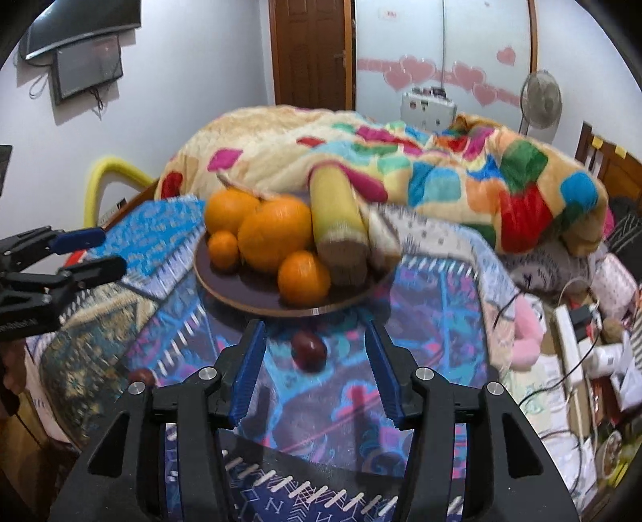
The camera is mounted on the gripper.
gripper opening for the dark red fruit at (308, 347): 23 mm
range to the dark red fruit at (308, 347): 150 mm
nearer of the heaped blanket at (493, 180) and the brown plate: the brown plate
